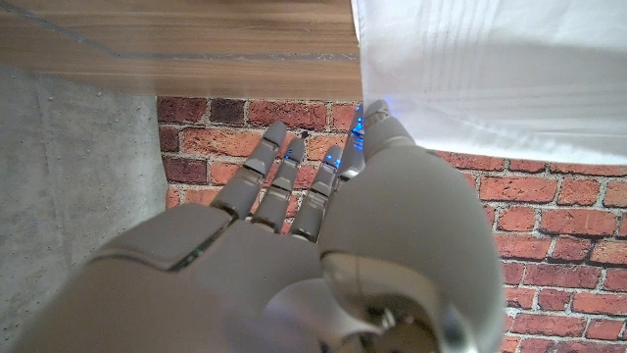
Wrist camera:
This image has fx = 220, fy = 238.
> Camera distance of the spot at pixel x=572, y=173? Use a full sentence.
The range from the camera to the spot at pixel x=572, y=173 is 20.4 in.
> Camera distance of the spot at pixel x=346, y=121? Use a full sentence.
The range from the camera to the spot at pixel x=346, y=121 is 20.3 in.
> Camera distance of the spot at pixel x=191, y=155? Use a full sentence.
The range from the camera to the spot at pixel x=191, y=155 is 21.3 in.
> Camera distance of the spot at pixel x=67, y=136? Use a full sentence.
The range from the camera to the spot at pixel x=67, y=136 is 16.5 in.
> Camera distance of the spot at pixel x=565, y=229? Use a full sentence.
The range from the camera to the spot at pixel x=565, y=229 is 21.2 in.
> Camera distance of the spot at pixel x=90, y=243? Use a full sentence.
The range from the camera to the spot at pixel x=90, y=243 is 18.5 in.
